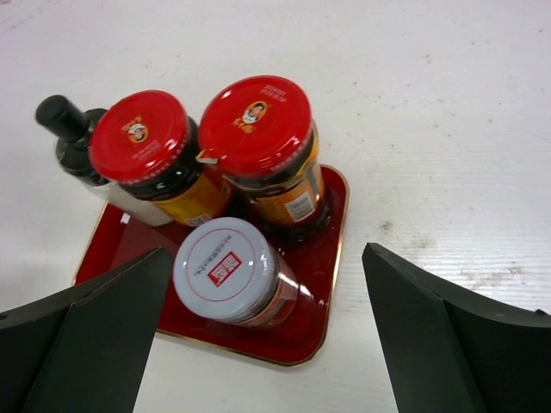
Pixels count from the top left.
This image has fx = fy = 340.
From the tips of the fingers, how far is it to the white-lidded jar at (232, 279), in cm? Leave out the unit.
5.5
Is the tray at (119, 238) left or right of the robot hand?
left
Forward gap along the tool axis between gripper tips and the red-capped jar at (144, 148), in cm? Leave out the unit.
7.4
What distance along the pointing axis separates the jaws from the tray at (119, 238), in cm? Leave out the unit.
11.8
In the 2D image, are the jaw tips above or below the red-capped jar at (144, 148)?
below
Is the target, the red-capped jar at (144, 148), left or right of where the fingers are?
left
